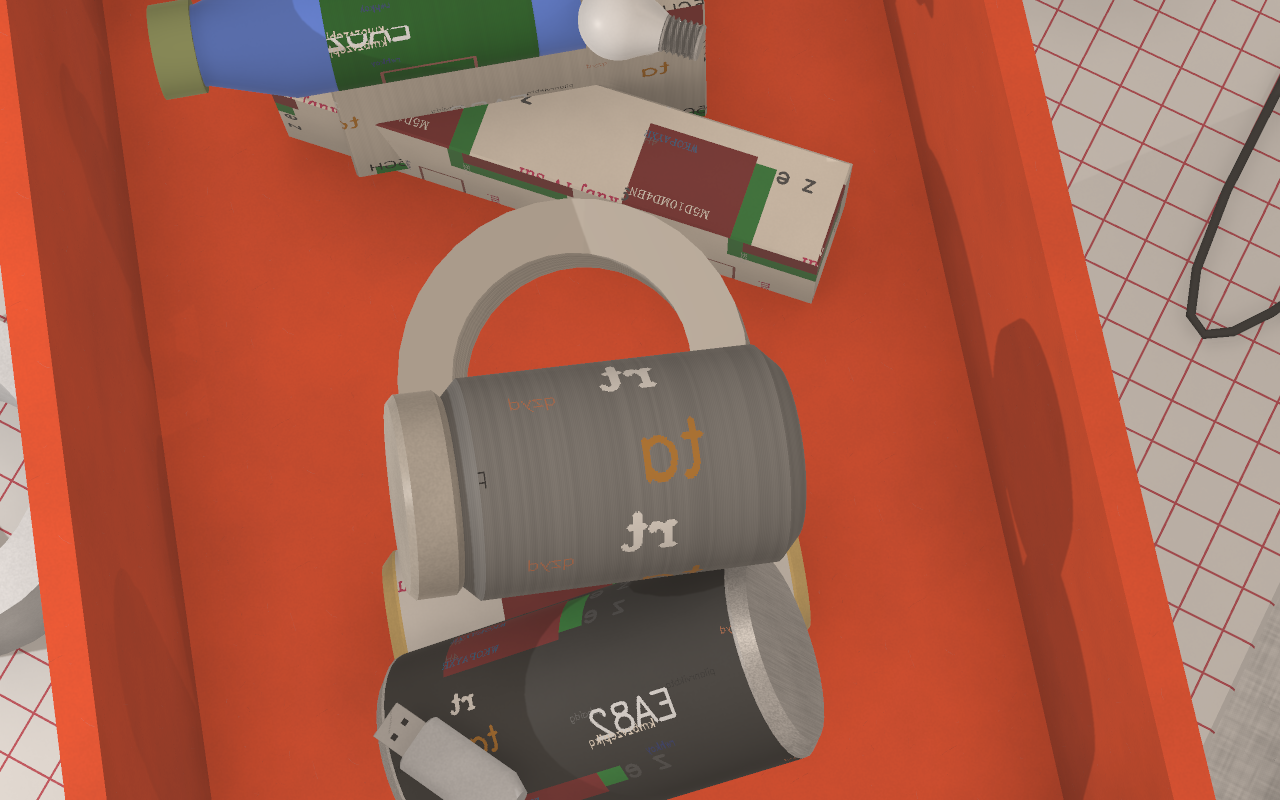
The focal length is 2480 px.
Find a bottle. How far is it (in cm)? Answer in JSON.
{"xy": [345, 41], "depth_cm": 76.3}
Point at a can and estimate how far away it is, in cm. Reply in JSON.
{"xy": [625, 688], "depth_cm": 71.1}
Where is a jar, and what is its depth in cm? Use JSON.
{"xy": [595, 473], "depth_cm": 67.0}
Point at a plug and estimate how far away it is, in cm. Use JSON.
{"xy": [447, 759], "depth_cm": 71.6}
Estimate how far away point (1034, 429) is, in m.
0.76
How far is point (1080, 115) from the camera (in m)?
0.89
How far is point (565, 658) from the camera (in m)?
0.72
